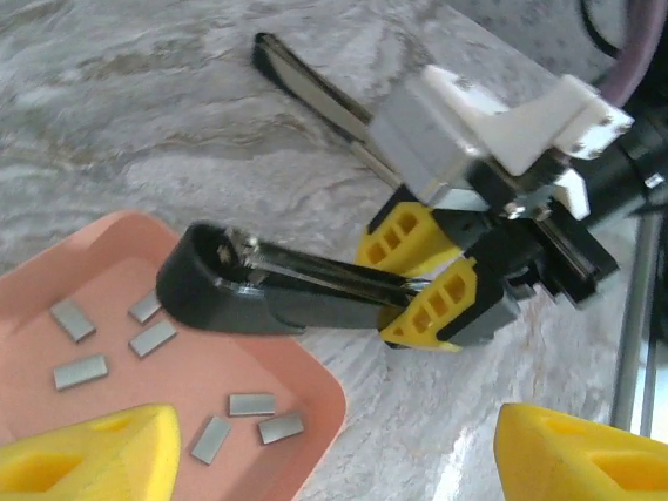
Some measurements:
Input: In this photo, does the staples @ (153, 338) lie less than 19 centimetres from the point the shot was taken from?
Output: no
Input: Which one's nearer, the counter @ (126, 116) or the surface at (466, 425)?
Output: Closer: the surface at (466, 425)
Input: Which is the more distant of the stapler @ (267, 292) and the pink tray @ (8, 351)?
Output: The farther one is the pink tray.
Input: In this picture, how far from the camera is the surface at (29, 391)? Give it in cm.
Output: Around 24.2 centimetres.
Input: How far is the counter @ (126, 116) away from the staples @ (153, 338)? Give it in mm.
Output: ~194 millimetres
